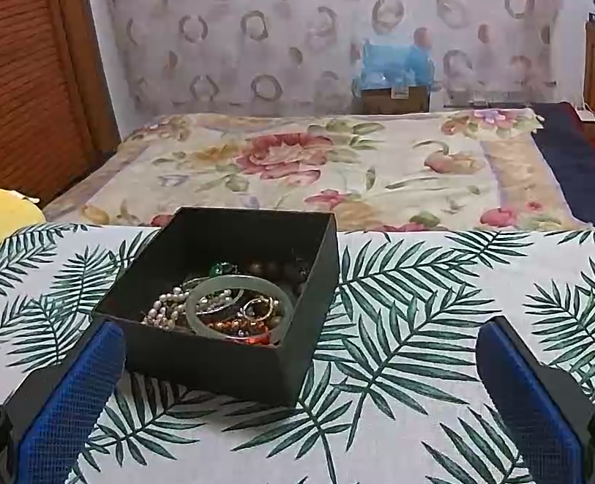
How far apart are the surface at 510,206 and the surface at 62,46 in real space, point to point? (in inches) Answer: 52.9 in
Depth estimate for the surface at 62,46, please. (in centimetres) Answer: It's about 118.0 cm away.
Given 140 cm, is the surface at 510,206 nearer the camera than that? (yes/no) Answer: Yes.
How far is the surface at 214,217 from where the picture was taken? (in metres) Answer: The depth is 0.347 m.
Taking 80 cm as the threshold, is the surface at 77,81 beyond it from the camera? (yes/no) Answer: Yes.
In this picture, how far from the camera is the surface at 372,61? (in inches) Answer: Looks like 77.7 in.
